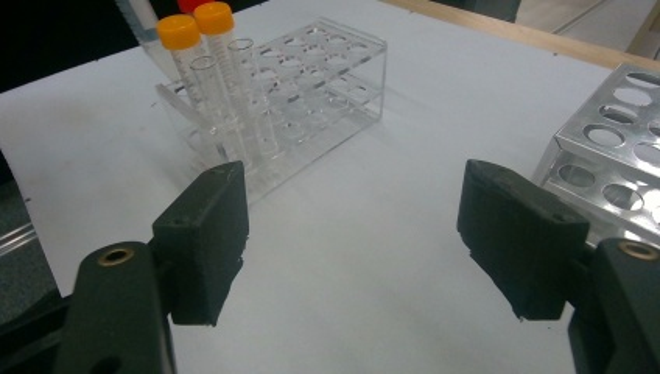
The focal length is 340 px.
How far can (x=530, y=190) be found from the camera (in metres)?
0.080

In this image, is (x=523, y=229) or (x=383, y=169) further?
(x=383, y=169)

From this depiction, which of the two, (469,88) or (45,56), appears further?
(45,56)

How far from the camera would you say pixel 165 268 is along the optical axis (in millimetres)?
69

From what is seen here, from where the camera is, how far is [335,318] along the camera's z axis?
19.0 centimetres

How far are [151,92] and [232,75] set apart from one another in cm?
21.2

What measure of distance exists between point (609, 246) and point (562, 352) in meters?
0.144

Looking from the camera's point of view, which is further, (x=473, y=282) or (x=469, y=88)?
(x=469, y=88)

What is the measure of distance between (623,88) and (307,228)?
0.213 meters

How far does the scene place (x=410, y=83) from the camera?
352 millimetres

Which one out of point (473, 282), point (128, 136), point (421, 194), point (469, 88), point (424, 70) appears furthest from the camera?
point (424, 70)

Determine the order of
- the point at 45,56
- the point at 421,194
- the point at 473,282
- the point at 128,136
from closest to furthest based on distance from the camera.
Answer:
the point at 473,282 < the point at 421,194 < the point at 128,136 < the point at 45,56

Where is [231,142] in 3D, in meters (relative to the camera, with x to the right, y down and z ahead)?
(-0.060, -0.027, 0.207)

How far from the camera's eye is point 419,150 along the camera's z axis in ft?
0.922

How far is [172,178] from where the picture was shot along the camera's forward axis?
27.6 cm

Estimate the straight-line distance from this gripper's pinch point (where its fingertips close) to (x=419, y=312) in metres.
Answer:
0.109

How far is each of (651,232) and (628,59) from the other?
0.352 meters

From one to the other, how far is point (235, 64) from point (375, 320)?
0.169 metres

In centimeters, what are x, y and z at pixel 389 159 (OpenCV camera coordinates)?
(4.9, -2.2, 27.5)

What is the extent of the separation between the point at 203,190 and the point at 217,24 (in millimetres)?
144

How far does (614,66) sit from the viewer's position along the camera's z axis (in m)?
0.391

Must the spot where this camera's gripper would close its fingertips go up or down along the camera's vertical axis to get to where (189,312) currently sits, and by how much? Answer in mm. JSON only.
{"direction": "down", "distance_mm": 21}

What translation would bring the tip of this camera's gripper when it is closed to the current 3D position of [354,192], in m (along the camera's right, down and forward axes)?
(0.009, -0.002, 0.141)

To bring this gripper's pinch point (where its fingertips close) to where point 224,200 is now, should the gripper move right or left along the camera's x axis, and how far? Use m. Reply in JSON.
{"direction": "left", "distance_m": 0.035}

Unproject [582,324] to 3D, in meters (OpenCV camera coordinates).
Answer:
(0.049, 0.027, 0.065)

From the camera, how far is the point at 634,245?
0.066m

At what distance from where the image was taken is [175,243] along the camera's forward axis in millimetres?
70
